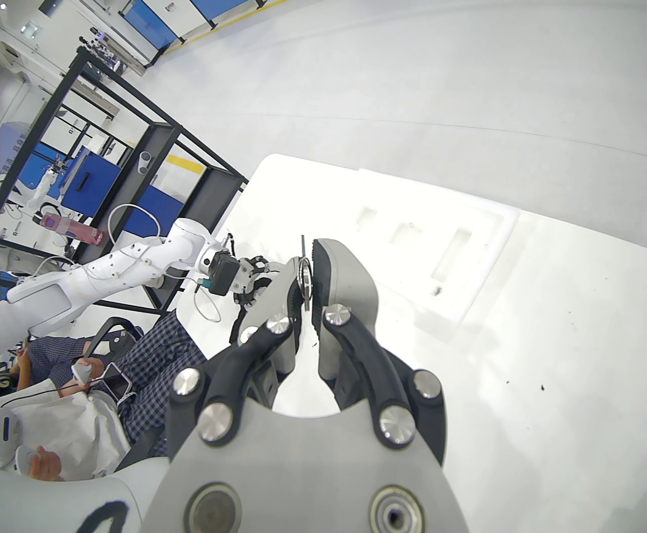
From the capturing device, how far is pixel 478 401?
33.5 cm

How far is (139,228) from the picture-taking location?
1808 mm

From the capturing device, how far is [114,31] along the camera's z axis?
12.451 feet

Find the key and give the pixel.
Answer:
[303,247]

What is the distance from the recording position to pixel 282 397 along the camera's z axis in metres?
0.487

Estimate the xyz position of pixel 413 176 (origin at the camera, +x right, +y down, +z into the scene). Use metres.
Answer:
(0.476, -0.397, 1.158)

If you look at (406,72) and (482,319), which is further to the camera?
(406,72)

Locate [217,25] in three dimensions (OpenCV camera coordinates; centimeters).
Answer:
(-158.3, -372.6, 358.2)

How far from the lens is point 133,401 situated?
774mm

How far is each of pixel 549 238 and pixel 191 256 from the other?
647 millimetres

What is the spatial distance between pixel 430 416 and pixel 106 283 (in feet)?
1.965

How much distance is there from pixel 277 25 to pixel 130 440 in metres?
3.691

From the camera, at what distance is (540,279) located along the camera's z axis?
34.4cm

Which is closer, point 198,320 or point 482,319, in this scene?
point 482,319

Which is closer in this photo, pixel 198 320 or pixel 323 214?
pixel 323 214

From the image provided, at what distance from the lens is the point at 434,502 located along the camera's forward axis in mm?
45

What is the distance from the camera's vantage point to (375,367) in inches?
2.76

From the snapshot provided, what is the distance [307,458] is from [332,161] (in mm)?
1530

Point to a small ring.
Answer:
(305, 281)
